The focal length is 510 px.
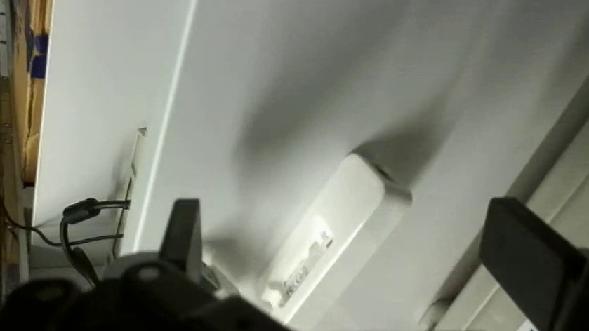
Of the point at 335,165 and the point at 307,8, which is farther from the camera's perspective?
the point at 335,165

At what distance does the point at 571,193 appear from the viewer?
0.179 metres

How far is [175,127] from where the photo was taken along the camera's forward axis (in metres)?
0.160

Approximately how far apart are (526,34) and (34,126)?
22.43 inches

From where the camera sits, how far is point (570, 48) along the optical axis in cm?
20.7

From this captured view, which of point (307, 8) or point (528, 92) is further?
point (528, 92)

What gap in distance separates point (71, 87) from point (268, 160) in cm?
35.6

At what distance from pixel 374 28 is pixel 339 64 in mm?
16

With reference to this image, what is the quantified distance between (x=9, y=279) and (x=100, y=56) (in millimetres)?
237

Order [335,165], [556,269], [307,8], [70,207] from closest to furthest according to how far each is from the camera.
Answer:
[556,269] → [307,8] → [335,165] → [70,207]

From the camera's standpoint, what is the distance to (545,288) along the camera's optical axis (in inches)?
5.13

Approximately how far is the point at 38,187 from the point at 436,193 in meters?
0.434

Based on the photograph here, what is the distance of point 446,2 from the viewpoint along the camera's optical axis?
0.572 feet

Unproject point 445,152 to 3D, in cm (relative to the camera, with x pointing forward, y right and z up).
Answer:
(21.0, 6.0, 0.5)

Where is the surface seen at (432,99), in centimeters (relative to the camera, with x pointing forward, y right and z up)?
(19.3, 5.1, 2.4)

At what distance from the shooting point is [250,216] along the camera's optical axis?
0.190m

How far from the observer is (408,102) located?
19.0 centimetres

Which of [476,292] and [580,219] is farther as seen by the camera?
[476,292]

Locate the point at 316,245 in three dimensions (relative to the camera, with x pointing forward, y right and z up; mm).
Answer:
(188, 8, -29)

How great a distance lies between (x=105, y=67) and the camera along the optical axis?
46.7 centimetres

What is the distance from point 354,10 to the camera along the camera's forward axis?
0.163m

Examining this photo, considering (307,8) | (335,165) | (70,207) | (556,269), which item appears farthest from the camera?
(70,207)

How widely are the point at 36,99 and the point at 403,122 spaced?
517mm
